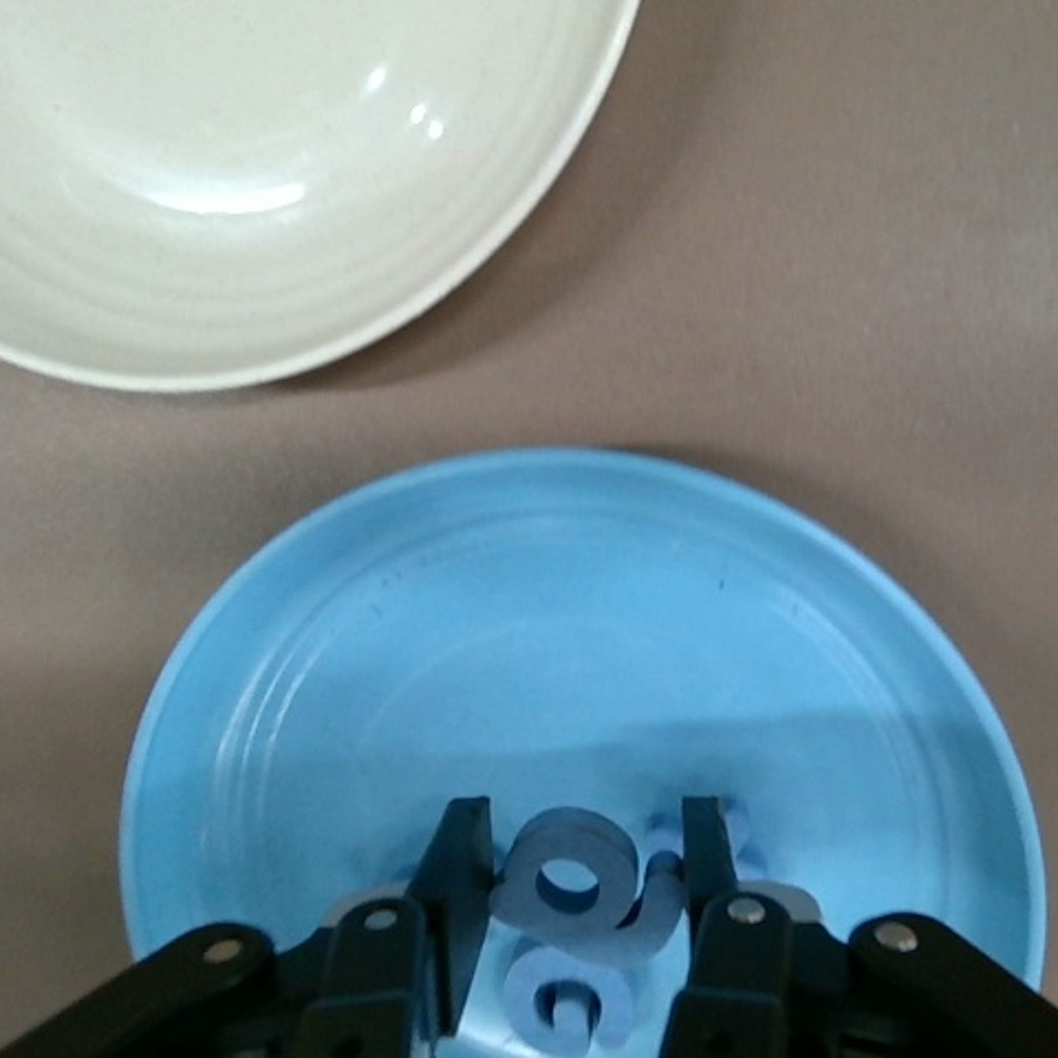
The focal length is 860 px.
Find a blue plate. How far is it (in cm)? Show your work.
Location: (613, 633)
Endpoints: (153, 694), (999, 723)
Size in pixels = sqrt((999 - 153)^2 + (723 - 694)^2) = 846 px
Real size: about 17.3 cm
Depth = focal length * real size / size in pixels = 860 * 17.3 / 846 = 17.6 cm
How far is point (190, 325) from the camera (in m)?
0.182
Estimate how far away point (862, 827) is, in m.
0.190
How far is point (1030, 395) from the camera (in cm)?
18.1
